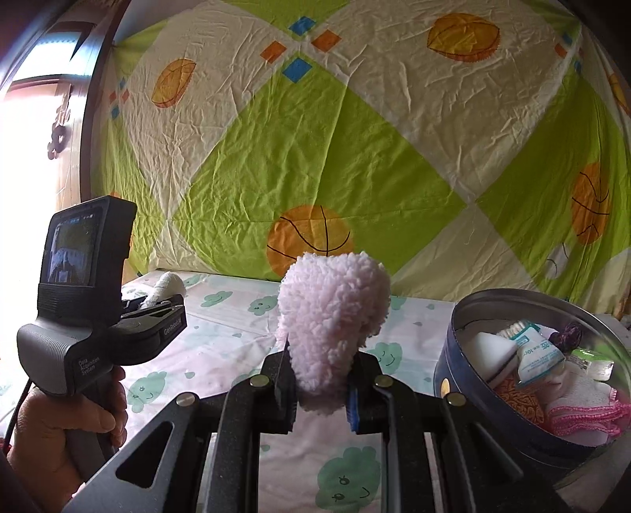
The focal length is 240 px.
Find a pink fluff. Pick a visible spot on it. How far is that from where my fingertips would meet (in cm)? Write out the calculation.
Where the fingertips would meet: pixel (320, 338), depth ≈ 12.9 cm
Pink fluff: pixel (334, 302), depth ≈ 9.0 cm
Ahead = object depth - fingertip depth = 9.0 - 12.9 = -3.9 cm
Right of the fingertips ≈ 0.5 cm
Down from the fingertips ≈ -2.5 cm
Straight-line distance = √(ahead² + right² + down²) = √((-3.9)² + 0.5² + (-2.5)²) = 4.7 cm
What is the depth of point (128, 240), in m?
0.117
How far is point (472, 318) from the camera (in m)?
0.273
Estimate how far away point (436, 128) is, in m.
0.266
